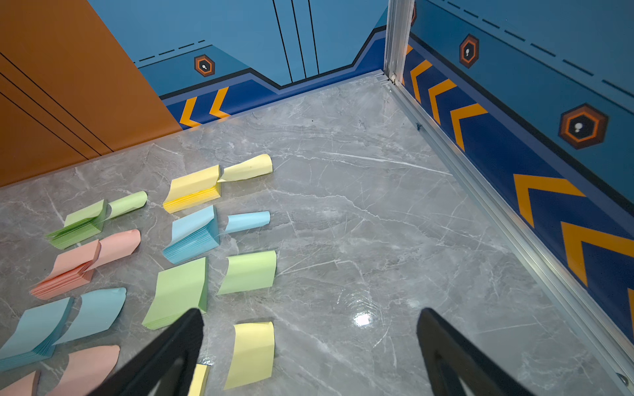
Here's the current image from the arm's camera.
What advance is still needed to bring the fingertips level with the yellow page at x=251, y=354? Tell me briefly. Roughly 3.9 inches.
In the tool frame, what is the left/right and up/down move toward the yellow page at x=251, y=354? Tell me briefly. It's 2.9 inches left and 7.9 inches down.
